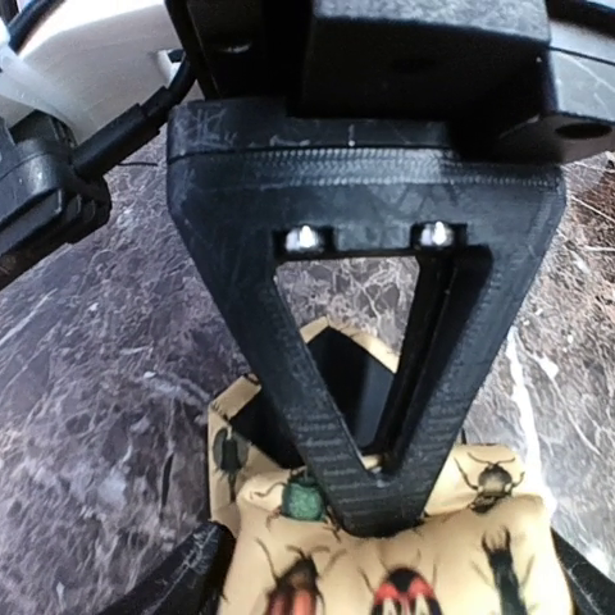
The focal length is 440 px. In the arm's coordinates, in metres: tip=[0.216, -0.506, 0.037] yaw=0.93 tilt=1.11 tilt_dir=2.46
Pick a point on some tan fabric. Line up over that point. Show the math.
Tan fabric: pixel (481, 556)
Where the gripper would land: (371, 542)
Offset right in the picture ≈ 0.014 m
Offset up in the picture ≈ -0.009 m
Picture right, in the arm's axes = (cos(yaw), sin(yaw)) = (cos(0.93), sin(0.93)) = (0.598, 0.802)
Picture up, in the arm's axes = (-sin(yaw), cos(yaw)) = (-0.802, 0.598)
Move = offset right · picture right + offset up · picture up = 0.014 · (0.598, 0.802) + (-0.009) · (-0.802, 0.598) = (0.016, 0.006) m
New position = tip + move = (0.216, -0.506) + (0.016, 0.006) = (0.232, -0.500) m
Distance to move = √(0.016² + 0.006²) = 0.017 m
Lined up already (within 0.02 m)? 0.017 < 0.02, so yes
